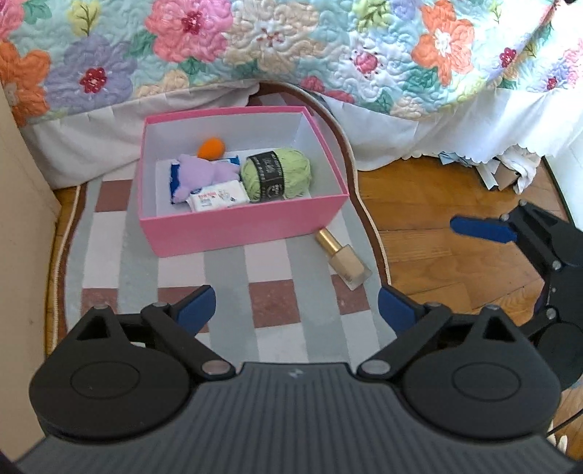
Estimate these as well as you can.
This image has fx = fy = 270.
distance camera the quilted floral bedspread seen at (277, 47)
[A] 17.9 cm
[B] 35.2 cm
B
Give the depth of the pink storage box seen at (241, 226) relative to the camera.
[A] 78.2 cm
[B] 35.7 cm
B
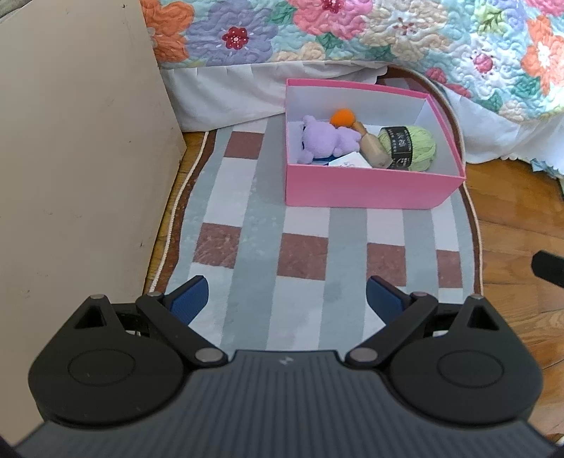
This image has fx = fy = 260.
distance camera the green yarn ball seen at (409, 148)
[A] 21.3 cm
[B] 76.9 cm
[C] 146.2 cm
[D] 40.4 cm
D
Give the depth of the orange ball seen at (343, 116) relative to the camera.
[A] 67.0 cm
[B] 45.4 cm
B
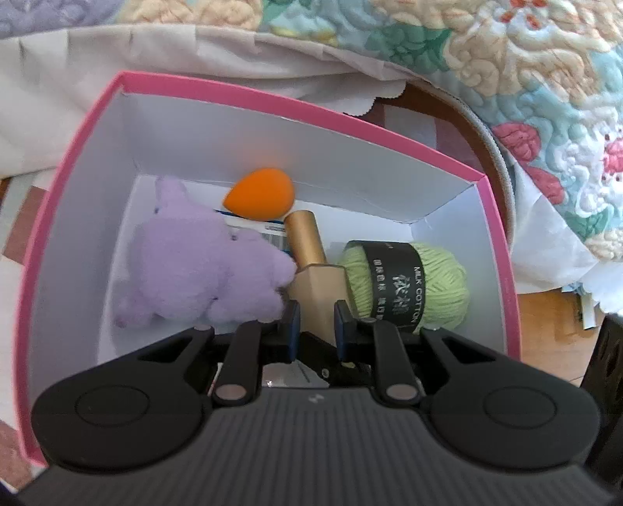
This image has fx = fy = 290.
distance camera the pink box seen at (273, 103)
[A] 7.0 cm
[B] 74.0 cm
[C] 33.7 cm
[D] 15.4 cm
D
Give the depth of the beige sheet seen at (115, 67) relative to the camera.
[A] 4.4 cm
[B] 27.1 cm
[C] 8.0 cm
[D] 14.8 cm
D
